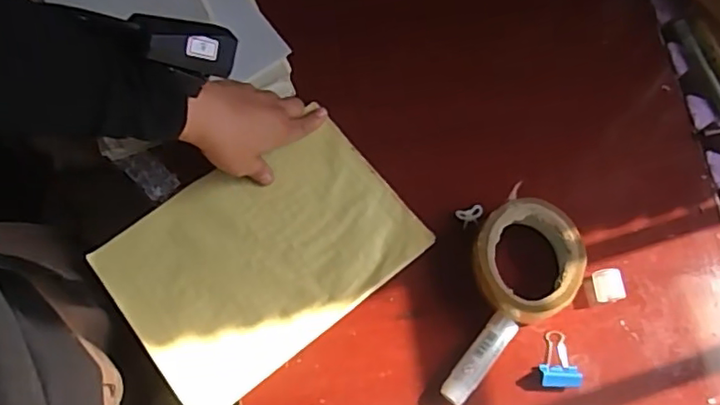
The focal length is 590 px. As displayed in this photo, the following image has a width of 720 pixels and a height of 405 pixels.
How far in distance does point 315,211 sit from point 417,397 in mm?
188

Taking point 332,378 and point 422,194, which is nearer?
point 332,378

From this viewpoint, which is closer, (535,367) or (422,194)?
(535,367)

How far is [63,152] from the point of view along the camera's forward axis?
1.164 meters

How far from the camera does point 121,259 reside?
0.538m

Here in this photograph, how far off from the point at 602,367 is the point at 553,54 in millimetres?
335

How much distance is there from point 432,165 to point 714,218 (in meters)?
0.278

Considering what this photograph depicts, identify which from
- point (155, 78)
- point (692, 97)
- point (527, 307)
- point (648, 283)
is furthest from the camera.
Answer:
point (692, 97)

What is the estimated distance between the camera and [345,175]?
562 mm

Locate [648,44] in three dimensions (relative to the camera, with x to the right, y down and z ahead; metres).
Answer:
(0.313, -0.172, 0.623)

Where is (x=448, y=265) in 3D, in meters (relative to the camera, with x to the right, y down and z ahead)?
(0.081, 0.058, 0.534)

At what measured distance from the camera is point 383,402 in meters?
0.497

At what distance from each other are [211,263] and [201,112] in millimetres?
155

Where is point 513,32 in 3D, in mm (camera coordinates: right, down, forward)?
(172, -190, 647)

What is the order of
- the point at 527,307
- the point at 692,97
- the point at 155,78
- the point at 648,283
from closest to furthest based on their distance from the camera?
the point at 155,78 < the point at 527,307 < the point at 648,283 < the point at 692,97

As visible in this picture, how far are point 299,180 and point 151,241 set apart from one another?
0.143m

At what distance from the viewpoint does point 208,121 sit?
17.49 inches

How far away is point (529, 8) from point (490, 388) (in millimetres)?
416

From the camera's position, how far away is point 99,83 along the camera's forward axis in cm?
37.3

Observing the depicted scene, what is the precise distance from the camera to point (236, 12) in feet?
2.034

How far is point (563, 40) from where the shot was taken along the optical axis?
63.9cm

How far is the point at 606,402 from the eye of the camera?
1.615 feet

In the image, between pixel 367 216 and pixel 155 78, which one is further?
pixel 367 216
